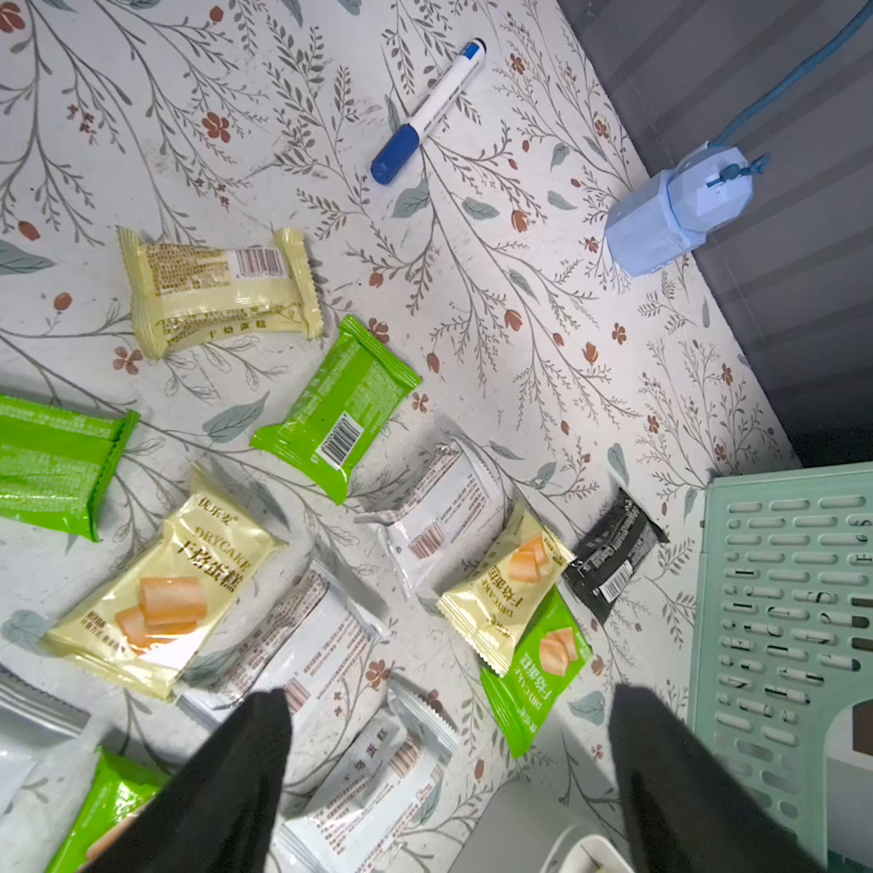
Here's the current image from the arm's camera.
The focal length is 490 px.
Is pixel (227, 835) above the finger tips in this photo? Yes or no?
No
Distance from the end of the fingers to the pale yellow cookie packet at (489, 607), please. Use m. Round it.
0.19
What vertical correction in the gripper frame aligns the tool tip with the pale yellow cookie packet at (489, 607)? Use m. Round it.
0.12 down
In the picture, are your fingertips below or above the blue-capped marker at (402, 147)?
Below
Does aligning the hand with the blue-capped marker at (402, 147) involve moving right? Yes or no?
No
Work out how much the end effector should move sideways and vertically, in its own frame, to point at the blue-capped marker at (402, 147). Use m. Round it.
0.02 left, 0.10 up
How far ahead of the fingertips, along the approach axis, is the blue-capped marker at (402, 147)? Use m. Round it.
0.28
